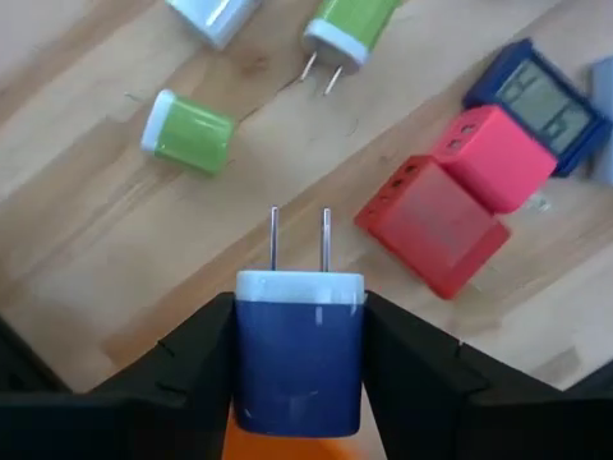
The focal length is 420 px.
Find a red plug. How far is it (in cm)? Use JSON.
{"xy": [423, 216], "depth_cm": 18.7}
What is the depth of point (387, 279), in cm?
22.0
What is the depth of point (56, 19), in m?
0.188
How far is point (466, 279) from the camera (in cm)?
19.3
